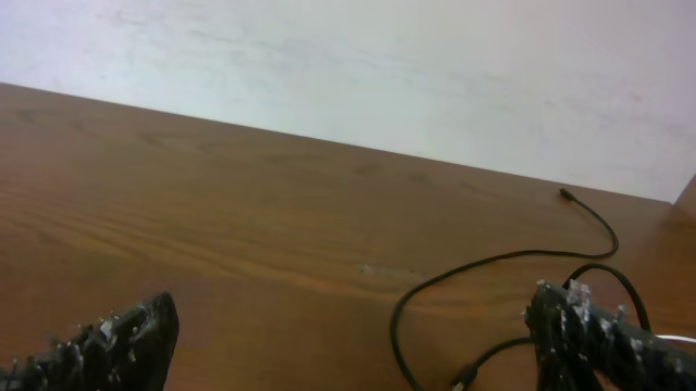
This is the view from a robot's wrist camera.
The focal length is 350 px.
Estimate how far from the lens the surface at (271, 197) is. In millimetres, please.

approx. 445 mm

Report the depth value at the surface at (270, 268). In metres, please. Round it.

approx. 0.34 m

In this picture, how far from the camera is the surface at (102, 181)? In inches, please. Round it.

approx. 16 in

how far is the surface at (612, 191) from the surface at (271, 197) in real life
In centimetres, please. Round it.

approx. 60 cm

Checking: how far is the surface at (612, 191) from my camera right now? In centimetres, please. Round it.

approx. 62 cm

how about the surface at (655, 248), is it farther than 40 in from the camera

no

